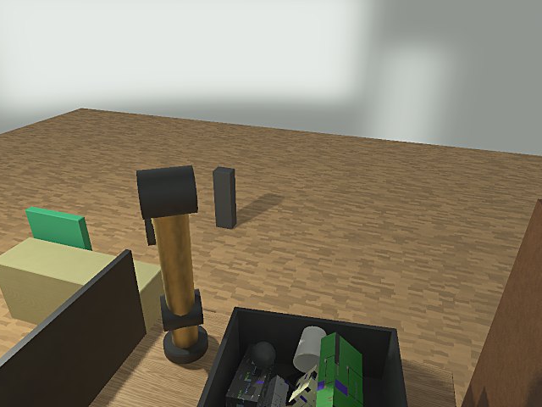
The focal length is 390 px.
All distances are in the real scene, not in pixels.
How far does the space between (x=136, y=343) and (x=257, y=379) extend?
634mm

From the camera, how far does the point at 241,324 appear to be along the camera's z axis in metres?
0.995

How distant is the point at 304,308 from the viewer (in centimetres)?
219.5

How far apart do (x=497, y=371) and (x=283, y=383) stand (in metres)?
0.480

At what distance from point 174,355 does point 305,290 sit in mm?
1396

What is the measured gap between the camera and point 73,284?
1803 mm

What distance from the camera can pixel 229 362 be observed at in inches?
36.63

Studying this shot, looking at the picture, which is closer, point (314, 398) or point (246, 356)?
point (314, 398)

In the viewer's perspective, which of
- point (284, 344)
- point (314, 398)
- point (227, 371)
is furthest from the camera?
point (284, 344)

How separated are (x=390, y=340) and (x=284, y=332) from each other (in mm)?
259

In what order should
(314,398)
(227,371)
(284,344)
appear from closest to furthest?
1. (314,398)
2. (227,371)
3. (284,344)

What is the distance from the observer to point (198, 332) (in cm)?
108.6

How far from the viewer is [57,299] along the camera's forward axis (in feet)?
6.222

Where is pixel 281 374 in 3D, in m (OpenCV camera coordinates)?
(0.027, 0.444, 1.006)

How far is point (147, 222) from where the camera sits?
92.8cm

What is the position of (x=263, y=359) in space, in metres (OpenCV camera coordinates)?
(-0.017, 0.354, 0.882)

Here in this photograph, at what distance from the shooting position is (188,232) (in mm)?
803

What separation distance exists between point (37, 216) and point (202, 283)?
0.979 m

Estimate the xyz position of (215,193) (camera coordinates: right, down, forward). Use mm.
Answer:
(-407, -69, 2835)

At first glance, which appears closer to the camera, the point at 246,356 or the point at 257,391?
the point at 257,391

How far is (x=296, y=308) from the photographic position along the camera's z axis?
86.39 inches

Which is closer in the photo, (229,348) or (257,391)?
(257,391)

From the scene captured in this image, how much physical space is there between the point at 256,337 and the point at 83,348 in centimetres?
48.4
